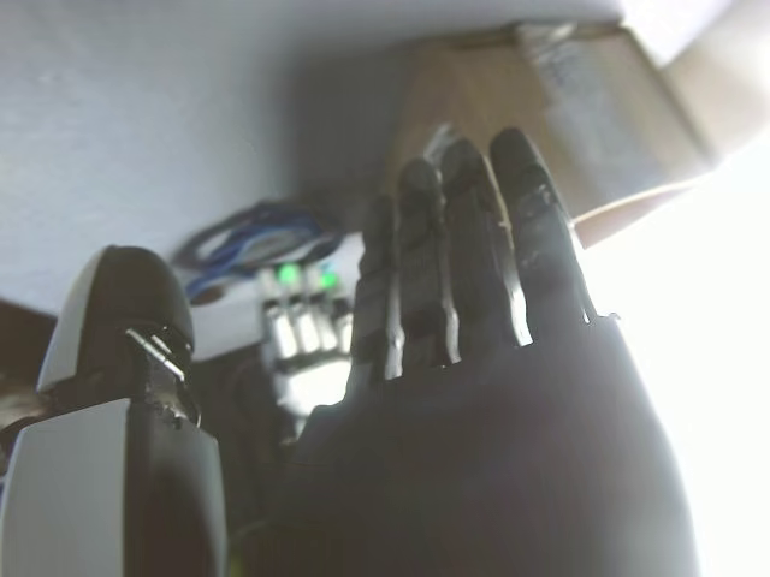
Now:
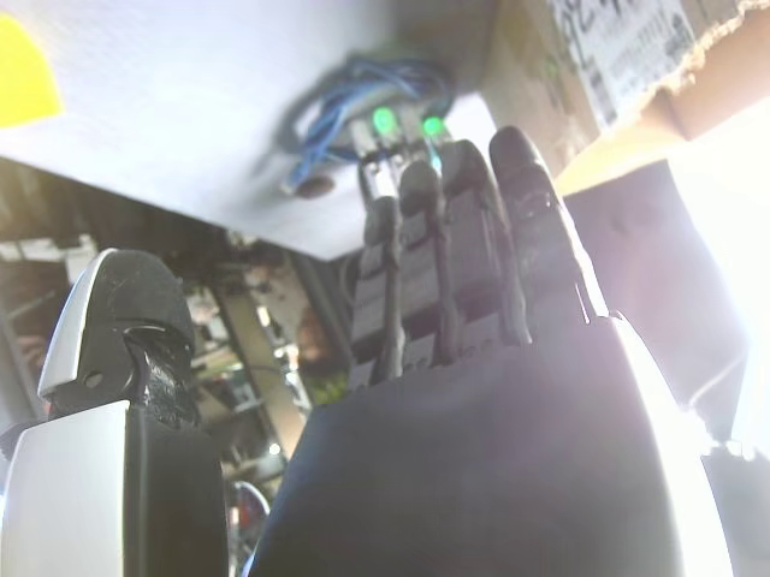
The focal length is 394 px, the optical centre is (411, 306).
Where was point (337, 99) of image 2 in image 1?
[243, 234]
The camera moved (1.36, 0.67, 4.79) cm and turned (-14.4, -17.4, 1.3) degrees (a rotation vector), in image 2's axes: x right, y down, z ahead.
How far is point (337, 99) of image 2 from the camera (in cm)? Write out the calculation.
Same point in image 1: (243, 234)
Lens distortion: small
Corrected for the turn = (243, 234) rotated by (14.4, 17.4, -1.3) degrees = (362, 137)
Parallax in y = 137 - 99 = 38 px
Pixels from centre = 137 - 306 = -169 px
Depth = (focal length * move down - pixels from centre * move ahead) / parallax = (394 * 0.67 - (-169) * 4.79) / 38 = (263.98 - (-809.51)) / 38 = 1073.49 / 38 = 28.2 cm
